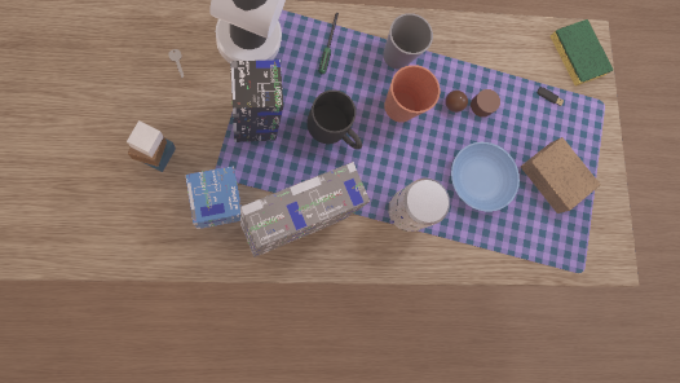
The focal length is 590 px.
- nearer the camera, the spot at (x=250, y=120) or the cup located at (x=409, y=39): The spot at (x=250, y=120).
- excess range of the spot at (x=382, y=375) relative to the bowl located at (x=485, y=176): 571mm.
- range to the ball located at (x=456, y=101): 1043mm.
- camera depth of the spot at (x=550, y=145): 1063mm.
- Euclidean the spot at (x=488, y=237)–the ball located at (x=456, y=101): 243mm.
